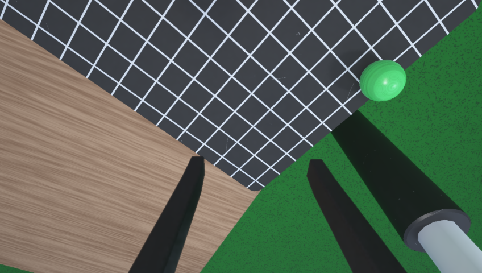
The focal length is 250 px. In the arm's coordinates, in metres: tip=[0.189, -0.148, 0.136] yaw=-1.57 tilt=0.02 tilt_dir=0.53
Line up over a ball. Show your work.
Ball: at (382, 80)
Spot straight below the gripper: (249, 94)
Error right in the image ≈ 0.119 m
Error up in the image ≈ 0.031 m
Image right, in the arm's axes = (cos(yaw), sin(yaw)) = (cos(-1.57), sin(-1.57)) = (0.001, -1.000)
Image up, in the arm's axes = (-sin(yaw), cos(yaw)) = (1.000, 0.001)
Move = error right · image right + error up · image up = 0.119 · (0.001, -1.000) + 0.031 · (1.000, 0.001) = (0.031, -0.119) m
New position = tip + move = (0.189, -0.148) + (0.031, -0.119) = (0.220, -0.267) m
Distance to move = √(0.031² + (-0.119)²) = 0.123 m
Lined up before moving (within 0.02 m)? 0.123 ≥ 0.02, so no
